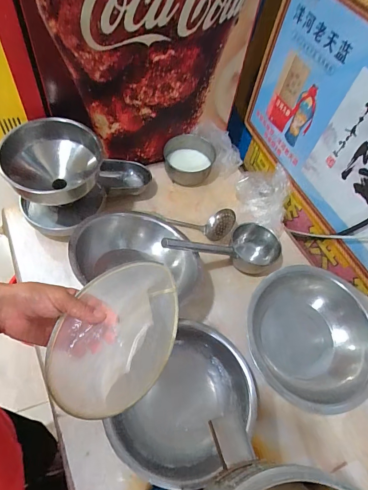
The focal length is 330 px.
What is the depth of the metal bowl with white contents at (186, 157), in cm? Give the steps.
Edges: (163, 155), (216, 155)
Physical span ≈ 17.7 cm
Span in pixels = 216 − 163 = 53 px
Distance from the camera = focal length × physical span / span in pixels = 330 × 17.7 / 53 = 110.2 cm
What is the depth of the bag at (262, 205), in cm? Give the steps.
Edges: (278, 164), (278, 237)
Physical span ≈ 23.0 cm
Span in pixels = 237 − 164 = 73 px
Distance from the camera = focal length × physical span / span in pixels = 330 × 23.0 / 73 = 104.0 cm
